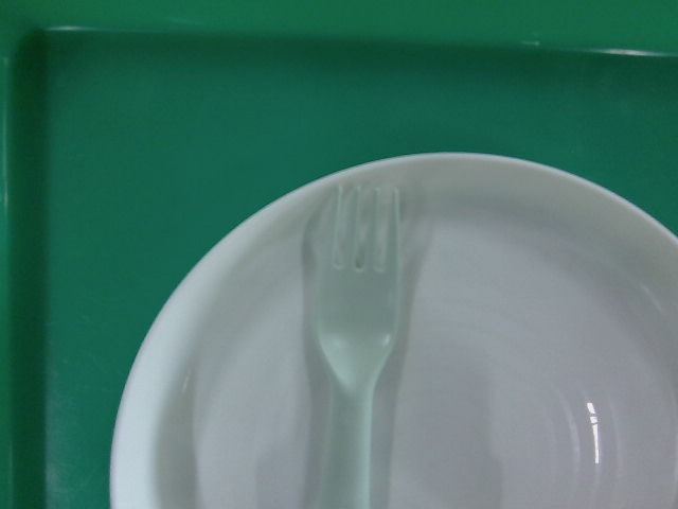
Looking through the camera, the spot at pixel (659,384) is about 6 inches away.
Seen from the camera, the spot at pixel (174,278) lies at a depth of 6 inches.
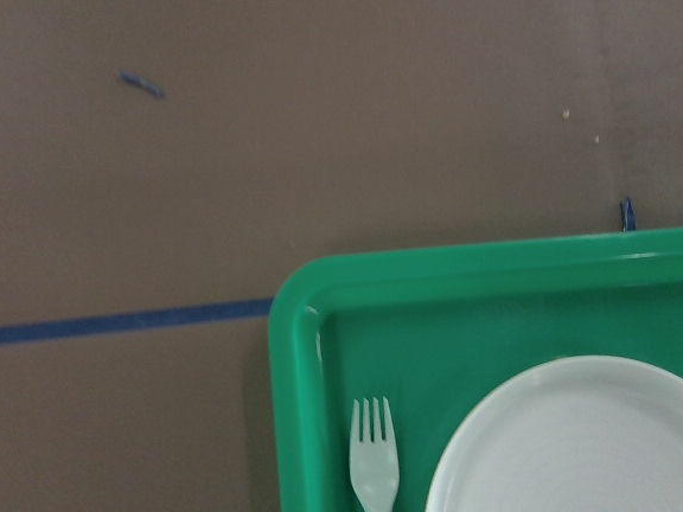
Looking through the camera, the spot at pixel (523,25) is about 13 inches away.
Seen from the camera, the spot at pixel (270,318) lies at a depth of 11 inches.
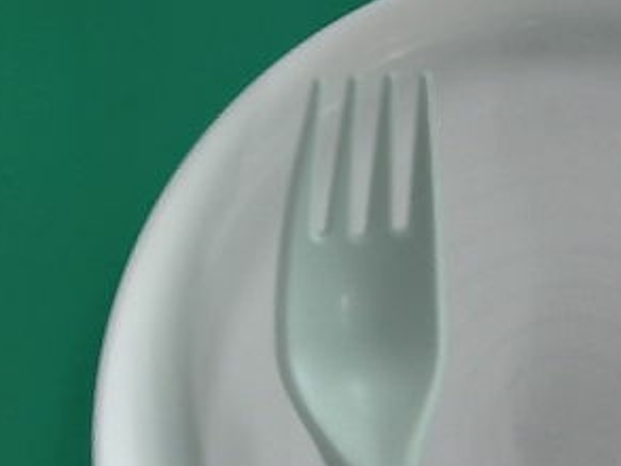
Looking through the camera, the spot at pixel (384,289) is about 7 inches away.
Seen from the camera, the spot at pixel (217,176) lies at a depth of 7 inches.
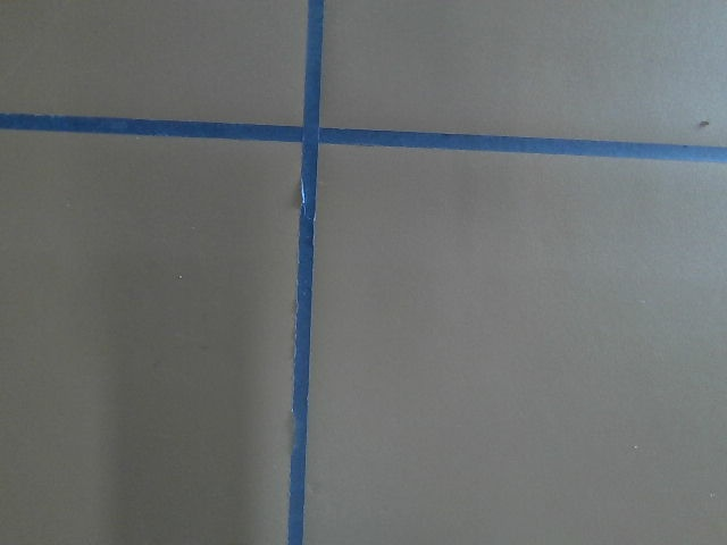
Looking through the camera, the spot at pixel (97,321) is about 13 inches away.
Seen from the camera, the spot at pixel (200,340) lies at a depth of 13 inches.
